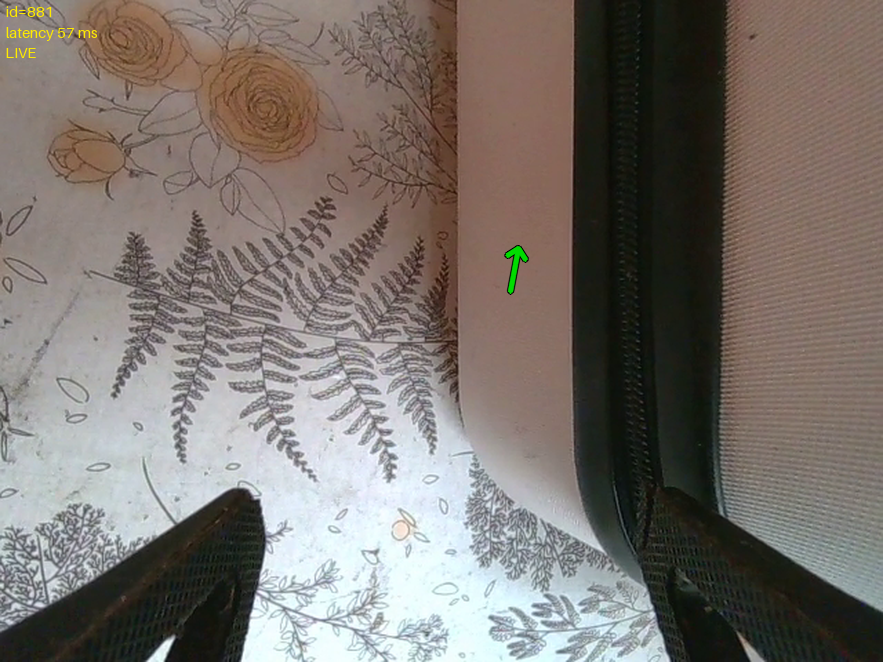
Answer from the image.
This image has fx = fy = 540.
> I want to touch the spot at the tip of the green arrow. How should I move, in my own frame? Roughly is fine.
I'd say 1 inch right, 1 inch up and 3 inches forward.
